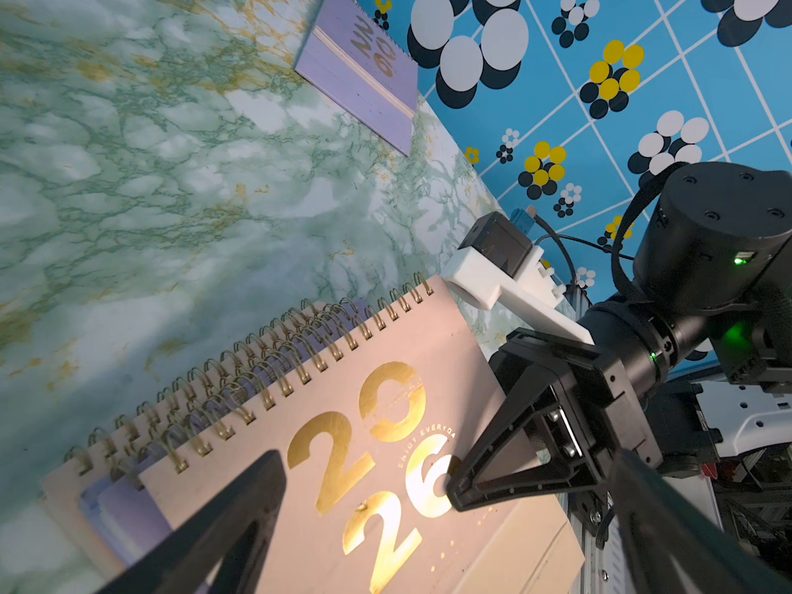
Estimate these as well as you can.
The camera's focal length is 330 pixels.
**How far are the pincers' tips from the spiral binding located at (169, 423)? (in cm) Just the number.**
14.4

